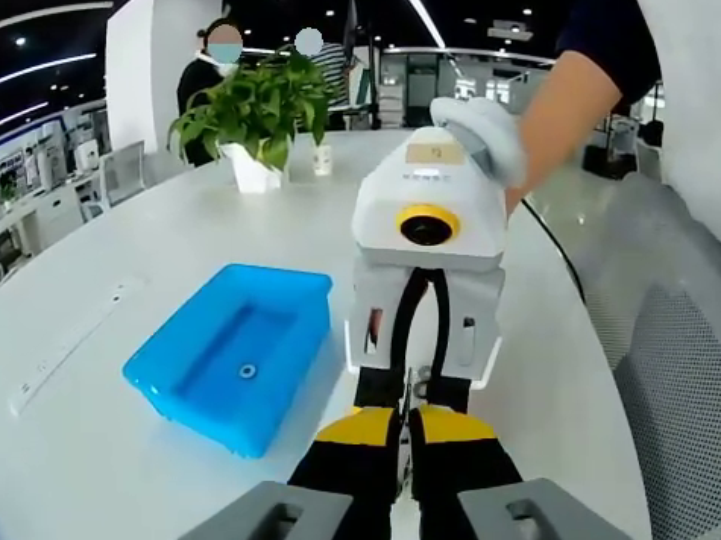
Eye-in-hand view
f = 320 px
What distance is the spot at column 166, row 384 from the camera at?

I'd say 225 mm.

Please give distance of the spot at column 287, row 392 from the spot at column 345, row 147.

I'd say 1141 mm.

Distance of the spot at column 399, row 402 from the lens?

Close to 158 mm.

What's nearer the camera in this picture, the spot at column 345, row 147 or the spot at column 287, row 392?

The spot at column 287, row 392 is nearer the lens.

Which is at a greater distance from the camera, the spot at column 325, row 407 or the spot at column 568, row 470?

The spot at column 325, row 407 is deeper.

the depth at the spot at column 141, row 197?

Somewhere near 850 mm.

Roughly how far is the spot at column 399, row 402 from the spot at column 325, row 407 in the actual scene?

Roughly 89 mm in a straight line.

